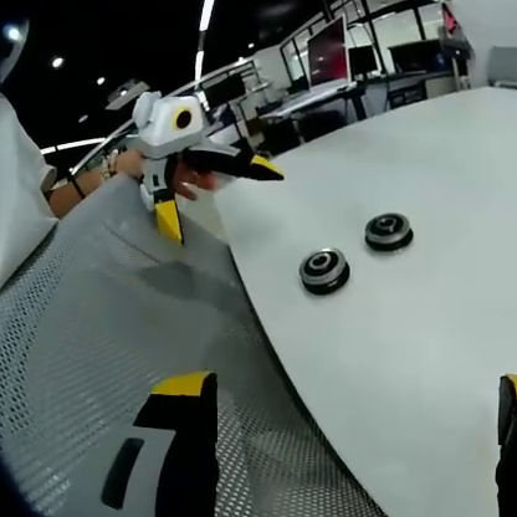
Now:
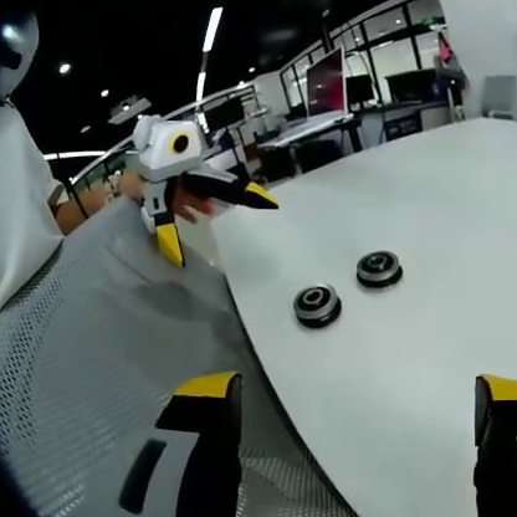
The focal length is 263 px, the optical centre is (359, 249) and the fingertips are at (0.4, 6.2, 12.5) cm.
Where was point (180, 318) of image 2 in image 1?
[182, 296]
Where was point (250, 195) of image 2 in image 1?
[254, 167]
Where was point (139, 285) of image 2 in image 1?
[138, 263]
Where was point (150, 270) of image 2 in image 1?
[150, 246]
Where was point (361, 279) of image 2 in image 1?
[369, 241]
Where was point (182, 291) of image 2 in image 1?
[182, 267]
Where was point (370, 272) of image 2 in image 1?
[380, 235]
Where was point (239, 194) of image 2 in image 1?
[243, 167]
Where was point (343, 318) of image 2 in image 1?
[351, 283]
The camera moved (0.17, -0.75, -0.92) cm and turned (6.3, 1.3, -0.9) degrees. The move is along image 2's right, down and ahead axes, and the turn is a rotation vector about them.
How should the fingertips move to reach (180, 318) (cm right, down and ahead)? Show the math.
Match in image 1: (182, 296)
Lens distortion: too large to triangulate
Depth by eye ≈ 20.7 cm
Right of the camera ≈ -17.3 cm
Down from the camera ≈ 6.7 cm
Offset = (right, down, depth) − fingertips = (-17.3, 6.7, 20.7) − (0.4, 6.2, 12.5) = (-17.7, 0.5, 8.2) cm
Between the fingers? no
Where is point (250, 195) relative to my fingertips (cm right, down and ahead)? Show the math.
Match in image 1: (254, 167)
Lens distortion: too large to triangulate
Depth by eye ≈ 29.8 cm
Right of the camera ≈ -13.3 cm
Down from the camera ≈ -6.6 cm
Offset = (right, down, depth) − fingertips = (-13.3, -6.6, 29.8) − (0.4, 6.2, 12.5) = (-13.7, -12.8, 17.3) cm
Between the fingers? no
